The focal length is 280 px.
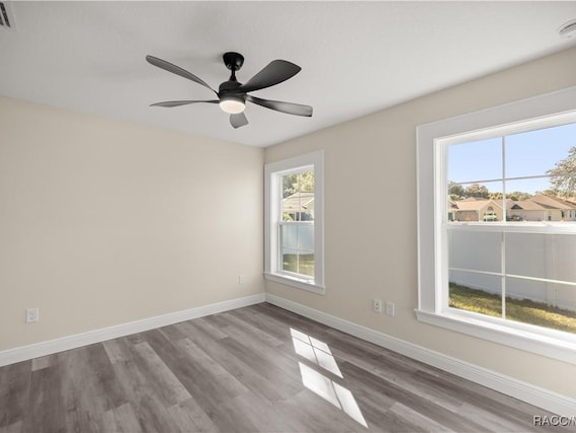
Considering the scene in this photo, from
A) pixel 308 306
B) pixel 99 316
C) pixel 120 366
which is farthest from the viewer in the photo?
pixel 308 306

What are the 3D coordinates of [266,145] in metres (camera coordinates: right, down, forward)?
(-0.33, -1.09, 4.34)

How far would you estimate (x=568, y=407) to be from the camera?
1.88m

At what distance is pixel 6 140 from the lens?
2.55 metres

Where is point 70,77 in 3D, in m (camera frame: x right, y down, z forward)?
(-1.73, -1.10, 2.23)

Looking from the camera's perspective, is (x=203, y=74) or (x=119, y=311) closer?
(x=203, y=74)

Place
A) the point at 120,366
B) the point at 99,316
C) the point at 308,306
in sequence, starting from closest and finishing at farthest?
the point at 120,366
the point at 99,316
the point at 308,306

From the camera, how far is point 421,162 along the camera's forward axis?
2.61 meters

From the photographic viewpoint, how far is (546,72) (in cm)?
199

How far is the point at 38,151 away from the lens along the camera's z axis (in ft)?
8.87

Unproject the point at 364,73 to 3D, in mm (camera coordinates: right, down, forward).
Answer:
(594, -1103, 2201)

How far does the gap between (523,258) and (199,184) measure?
3471 mm

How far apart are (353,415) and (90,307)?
2.77 meters

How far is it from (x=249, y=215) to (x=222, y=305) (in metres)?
1.36

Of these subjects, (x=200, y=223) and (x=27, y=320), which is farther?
(x=200, y=223)

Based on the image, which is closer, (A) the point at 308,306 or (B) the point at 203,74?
(B) the point at 203,74

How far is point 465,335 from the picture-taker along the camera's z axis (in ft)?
7.69

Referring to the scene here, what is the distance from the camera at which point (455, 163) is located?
99.3 inches

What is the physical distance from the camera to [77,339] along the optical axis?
2.87m

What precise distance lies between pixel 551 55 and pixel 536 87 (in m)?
0.21

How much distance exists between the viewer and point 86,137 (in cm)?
296

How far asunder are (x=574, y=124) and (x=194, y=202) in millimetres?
3691

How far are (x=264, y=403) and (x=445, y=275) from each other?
186cm
